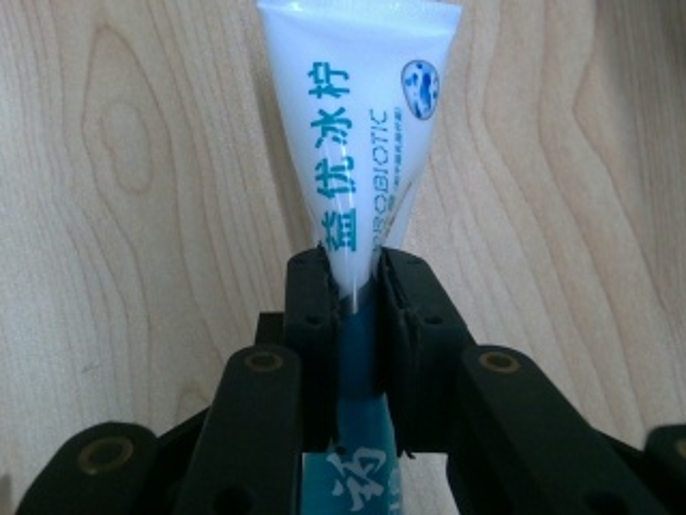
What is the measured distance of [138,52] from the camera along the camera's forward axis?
0.118 meters

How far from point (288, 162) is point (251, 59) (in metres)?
0.028

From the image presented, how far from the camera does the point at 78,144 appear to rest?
0.117 metres

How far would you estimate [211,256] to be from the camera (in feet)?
0.398

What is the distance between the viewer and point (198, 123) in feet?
0.393

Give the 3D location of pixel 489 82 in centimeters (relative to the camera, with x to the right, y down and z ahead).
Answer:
(3.9, -4.7, 12.7)

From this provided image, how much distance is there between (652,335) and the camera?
0.133 m

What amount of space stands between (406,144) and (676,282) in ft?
0.309

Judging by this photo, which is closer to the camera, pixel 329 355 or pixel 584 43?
pixel 329 355

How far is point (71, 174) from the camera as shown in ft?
0.384

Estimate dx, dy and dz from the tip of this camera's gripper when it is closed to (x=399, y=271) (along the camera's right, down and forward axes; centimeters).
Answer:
(1.0, -0.4, -2.1)

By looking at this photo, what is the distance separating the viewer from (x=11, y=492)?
0.117 meters

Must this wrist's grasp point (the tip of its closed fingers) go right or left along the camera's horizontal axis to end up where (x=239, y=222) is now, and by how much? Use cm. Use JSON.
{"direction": "left", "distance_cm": 2.9}

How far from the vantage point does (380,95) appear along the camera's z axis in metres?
0.088

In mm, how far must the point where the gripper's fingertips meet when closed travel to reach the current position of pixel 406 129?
40

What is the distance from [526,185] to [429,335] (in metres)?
0.072

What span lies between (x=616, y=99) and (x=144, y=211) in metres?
0.130

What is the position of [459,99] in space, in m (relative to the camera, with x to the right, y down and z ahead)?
(0.031, -0.042, 0.126)

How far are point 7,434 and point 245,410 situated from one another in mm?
99

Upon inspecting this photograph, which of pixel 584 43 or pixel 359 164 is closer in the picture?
pixel 359 164

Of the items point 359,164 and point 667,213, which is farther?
point 667,213

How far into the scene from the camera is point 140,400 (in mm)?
120

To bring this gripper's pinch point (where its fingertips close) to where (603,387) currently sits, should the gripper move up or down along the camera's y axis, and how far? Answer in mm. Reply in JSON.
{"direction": "down", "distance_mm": 29}

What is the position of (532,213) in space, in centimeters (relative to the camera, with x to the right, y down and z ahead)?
(5.1, -1.2, 12.9)

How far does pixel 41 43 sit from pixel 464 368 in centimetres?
12.8
